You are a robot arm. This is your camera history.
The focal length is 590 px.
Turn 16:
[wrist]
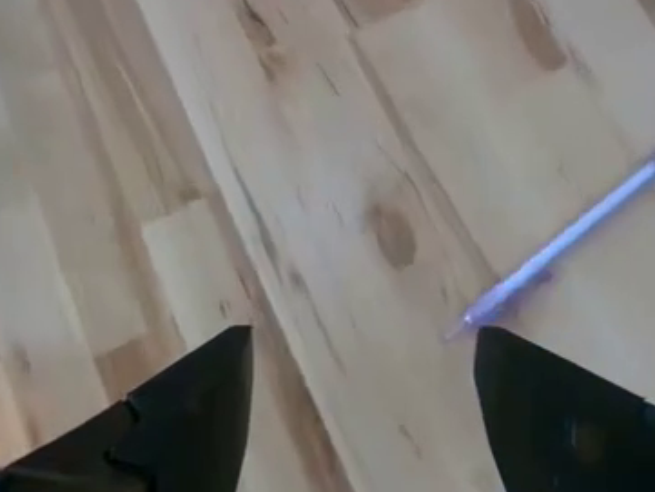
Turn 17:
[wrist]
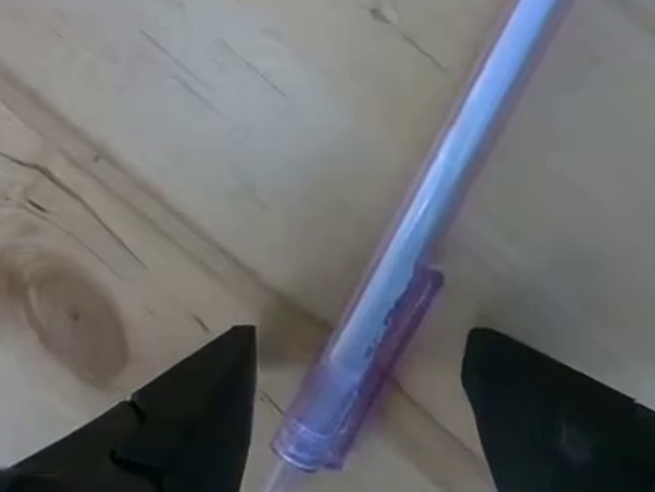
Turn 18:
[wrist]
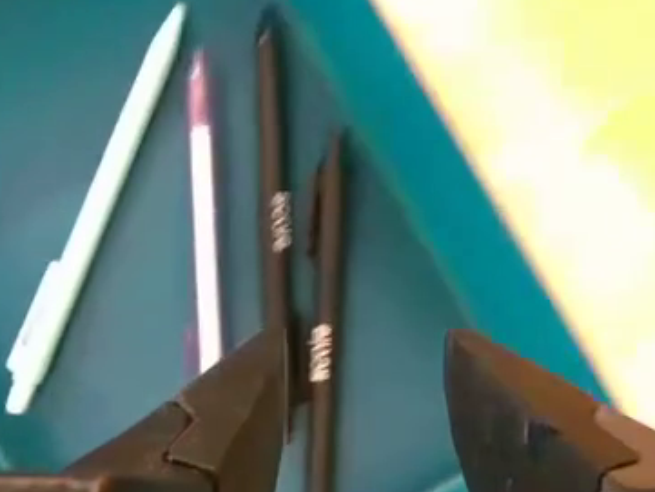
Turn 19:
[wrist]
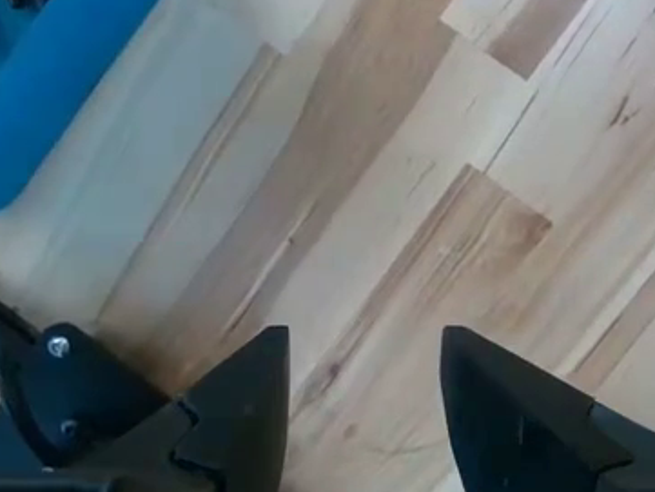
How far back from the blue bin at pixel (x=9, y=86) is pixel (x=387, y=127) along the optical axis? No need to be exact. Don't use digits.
Forty-eight millimetres.

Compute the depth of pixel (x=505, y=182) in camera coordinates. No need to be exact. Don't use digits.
Two hundred forty-six millimetres.

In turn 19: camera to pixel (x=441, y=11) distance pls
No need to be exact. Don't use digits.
Two hundred forty-two millimetres.

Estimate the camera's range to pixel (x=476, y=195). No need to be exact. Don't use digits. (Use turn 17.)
Ninety-five millimetres.

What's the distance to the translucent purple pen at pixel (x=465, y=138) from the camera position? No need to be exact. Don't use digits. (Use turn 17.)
Ninety-four millimetres.

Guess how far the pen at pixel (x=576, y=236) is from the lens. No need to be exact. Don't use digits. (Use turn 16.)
Two hundred sixty-two millimetres.

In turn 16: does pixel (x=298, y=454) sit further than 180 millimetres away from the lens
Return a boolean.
True

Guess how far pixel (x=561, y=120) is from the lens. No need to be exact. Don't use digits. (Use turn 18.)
Two hundred five millimetres.

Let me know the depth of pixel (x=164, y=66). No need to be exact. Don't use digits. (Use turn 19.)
Two hundred sixty-one millimetres.

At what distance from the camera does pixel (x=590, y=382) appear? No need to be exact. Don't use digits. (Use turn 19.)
Two hundred fifty-one millimetres.

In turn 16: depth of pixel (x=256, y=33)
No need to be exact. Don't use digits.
Three hundred millimetres.

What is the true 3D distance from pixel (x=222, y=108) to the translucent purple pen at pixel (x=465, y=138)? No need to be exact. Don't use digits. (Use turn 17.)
Thirty-nine millimetres.

